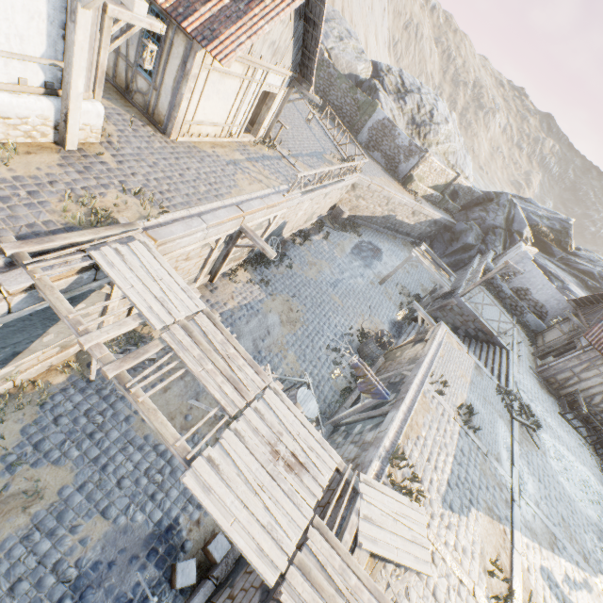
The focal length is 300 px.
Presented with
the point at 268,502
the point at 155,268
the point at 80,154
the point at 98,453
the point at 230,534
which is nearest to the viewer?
the point at 230,534

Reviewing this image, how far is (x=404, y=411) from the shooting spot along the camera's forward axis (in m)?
8.50

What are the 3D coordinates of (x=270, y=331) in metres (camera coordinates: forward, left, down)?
(12.05, 1.22, 1.19)

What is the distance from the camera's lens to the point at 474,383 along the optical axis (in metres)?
12.0

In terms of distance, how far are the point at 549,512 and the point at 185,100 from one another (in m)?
17.3

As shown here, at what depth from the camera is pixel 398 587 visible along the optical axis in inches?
214

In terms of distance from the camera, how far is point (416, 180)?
2612 centimetres

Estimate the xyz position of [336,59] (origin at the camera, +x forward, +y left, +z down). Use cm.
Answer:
(2709, -318, -2172)

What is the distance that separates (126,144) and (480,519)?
13.9 metres

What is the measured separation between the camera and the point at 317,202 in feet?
55.3

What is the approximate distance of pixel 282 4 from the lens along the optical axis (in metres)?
8.45

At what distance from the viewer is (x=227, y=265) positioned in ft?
40.7

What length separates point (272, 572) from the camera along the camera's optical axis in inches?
171

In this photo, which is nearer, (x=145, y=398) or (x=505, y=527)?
(x=145, y=398)

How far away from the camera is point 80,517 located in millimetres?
6086

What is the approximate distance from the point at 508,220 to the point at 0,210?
116 ft

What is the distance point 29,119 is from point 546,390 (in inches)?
907

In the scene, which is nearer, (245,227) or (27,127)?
(27,127)

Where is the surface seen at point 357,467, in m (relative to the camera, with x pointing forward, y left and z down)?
(7.37, -1.37, 4.07)

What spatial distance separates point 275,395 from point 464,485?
605 centimetres

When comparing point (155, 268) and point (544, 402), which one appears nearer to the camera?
point (155, 268)

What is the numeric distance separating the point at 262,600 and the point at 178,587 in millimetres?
1953

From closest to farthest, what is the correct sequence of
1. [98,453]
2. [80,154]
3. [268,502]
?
[268,502] < [98,453] < [80,154]
